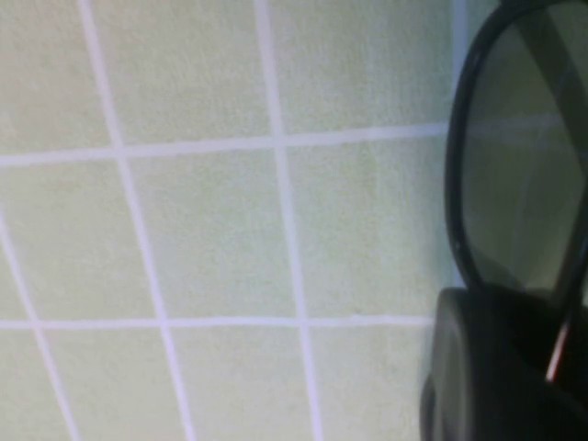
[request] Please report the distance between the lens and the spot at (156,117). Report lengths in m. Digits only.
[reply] 0.143
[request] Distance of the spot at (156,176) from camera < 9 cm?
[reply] No.
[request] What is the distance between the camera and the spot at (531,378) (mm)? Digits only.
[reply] 50
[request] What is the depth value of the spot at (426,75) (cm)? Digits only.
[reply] 12.8
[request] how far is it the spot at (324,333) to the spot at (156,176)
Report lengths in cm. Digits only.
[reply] 6.4
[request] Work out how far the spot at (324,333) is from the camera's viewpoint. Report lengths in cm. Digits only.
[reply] 16.0
